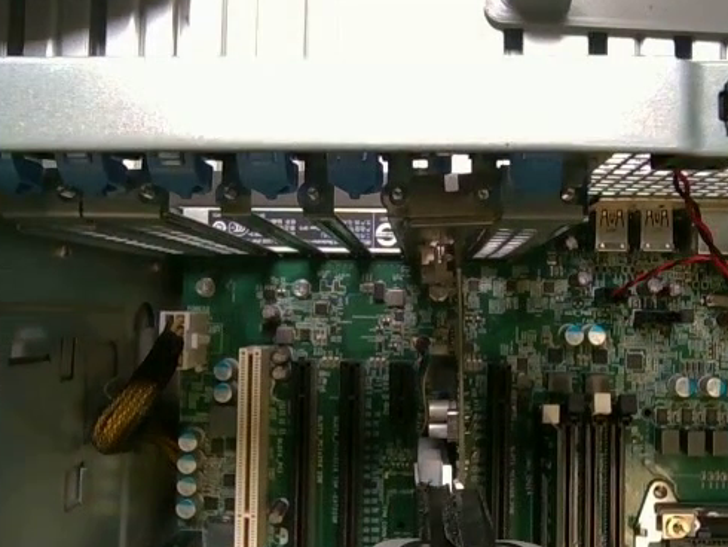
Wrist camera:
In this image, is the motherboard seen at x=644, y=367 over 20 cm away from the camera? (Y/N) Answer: Y.
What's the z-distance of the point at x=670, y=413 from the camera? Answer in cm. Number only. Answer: 23.4
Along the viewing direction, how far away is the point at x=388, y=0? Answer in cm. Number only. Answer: 27.7
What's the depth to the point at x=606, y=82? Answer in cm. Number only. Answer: 9.6
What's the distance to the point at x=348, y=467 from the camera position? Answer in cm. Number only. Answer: 24.4
